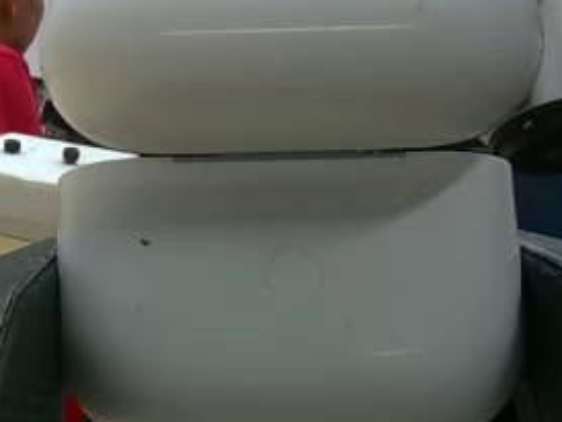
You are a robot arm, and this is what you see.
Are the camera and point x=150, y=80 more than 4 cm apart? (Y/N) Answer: Y
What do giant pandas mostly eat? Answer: Giant pandas mostly eat bamboo.
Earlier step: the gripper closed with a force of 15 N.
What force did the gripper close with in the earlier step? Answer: 15 N
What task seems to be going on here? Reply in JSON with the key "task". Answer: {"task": "holding a small white case with a gripper"}
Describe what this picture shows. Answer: A glossy white case with rounded corners is seen up close between dark gripper fingers, with a white object with black knobs and part of a person in red behind it.
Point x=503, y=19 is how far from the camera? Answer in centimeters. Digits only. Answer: 8.1
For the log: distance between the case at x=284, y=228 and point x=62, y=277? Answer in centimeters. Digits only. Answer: 2.6
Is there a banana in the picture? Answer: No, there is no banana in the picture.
